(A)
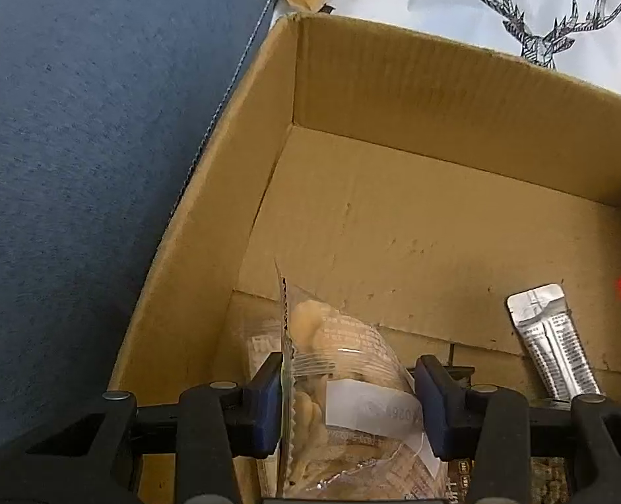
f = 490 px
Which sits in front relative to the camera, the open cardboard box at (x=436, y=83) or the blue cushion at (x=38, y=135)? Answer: the blue cushion
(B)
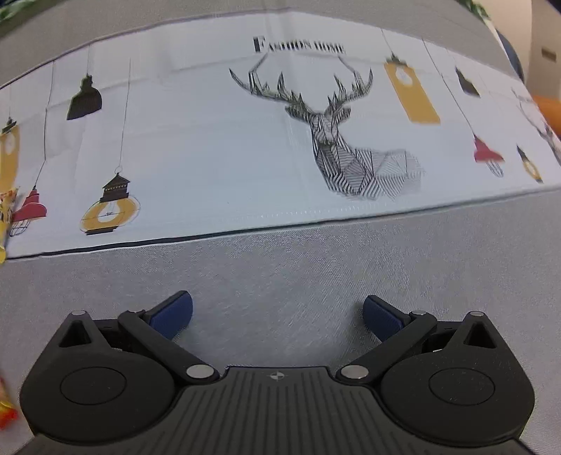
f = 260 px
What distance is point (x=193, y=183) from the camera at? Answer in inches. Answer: 9 in
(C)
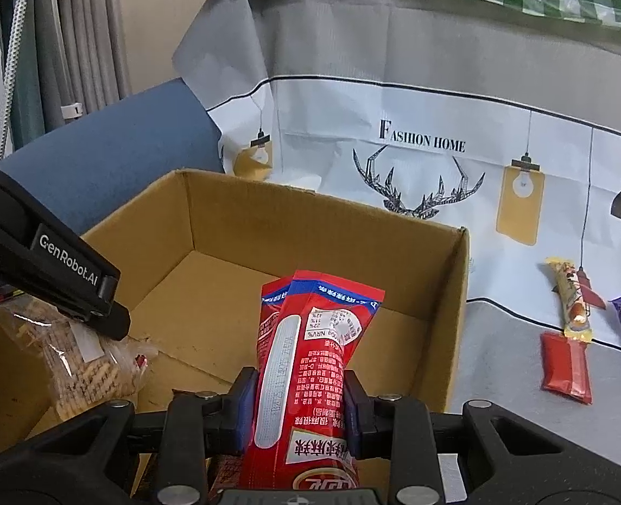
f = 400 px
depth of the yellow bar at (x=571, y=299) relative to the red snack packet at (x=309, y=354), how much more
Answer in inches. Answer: 10 in
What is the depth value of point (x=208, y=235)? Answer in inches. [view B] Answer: 7 in
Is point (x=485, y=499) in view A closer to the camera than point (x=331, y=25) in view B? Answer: yep
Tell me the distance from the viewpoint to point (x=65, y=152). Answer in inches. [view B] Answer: 9 in
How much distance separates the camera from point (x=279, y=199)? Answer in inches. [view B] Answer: 9 in
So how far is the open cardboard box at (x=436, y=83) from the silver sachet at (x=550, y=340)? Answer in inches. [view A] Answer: 7 in
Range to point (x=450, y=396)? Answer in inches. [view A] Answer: 4 in
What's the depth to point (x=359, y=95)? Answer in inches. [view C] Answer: 21 in
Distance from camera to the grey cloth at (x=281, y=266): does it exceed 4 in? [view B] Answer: yep
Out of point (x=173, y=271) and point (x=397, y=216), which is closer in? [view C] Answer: point (x=397, y=216)
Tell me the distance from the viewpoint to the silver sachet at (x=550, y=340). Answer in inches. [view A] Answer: 10 in
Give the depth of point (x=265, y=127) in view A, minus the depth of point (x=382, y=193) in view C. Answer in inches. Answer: -11 in
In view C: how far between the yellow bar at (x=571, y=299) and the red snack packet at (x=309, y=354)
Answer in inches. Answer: 15 in
